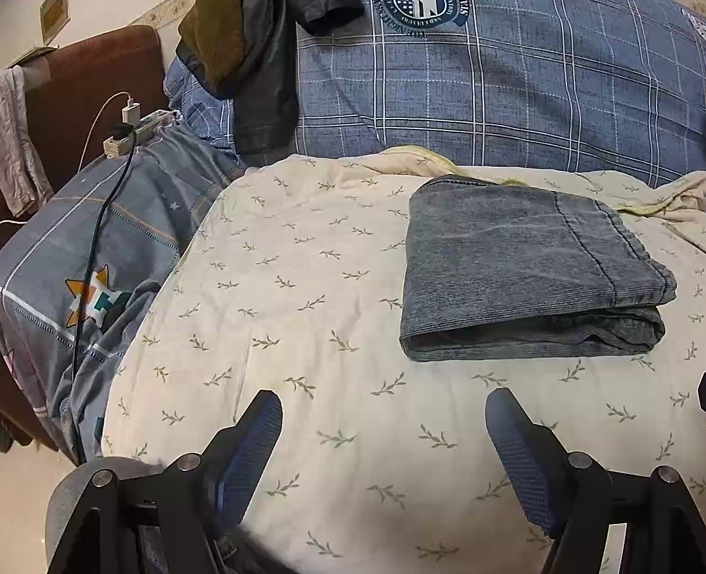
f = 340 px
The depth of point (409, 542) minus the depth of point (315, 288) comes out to -6.3 inches.
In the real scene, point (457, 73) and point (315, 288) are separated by 15.9 inches, point to point.
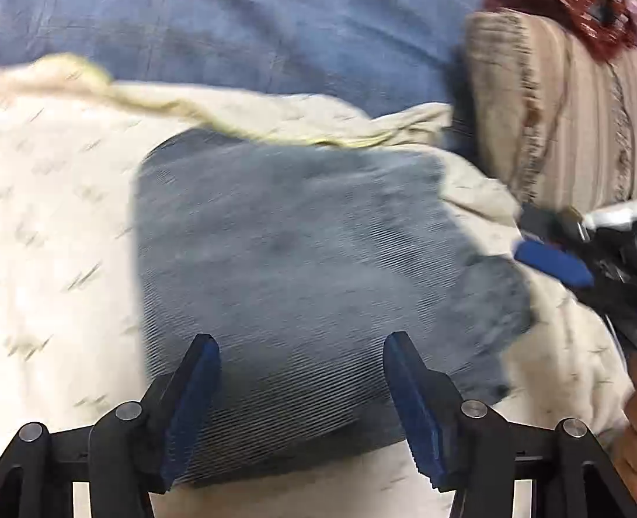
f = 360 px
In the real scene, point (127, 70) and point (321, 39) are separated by 9.5 inches, point to point.
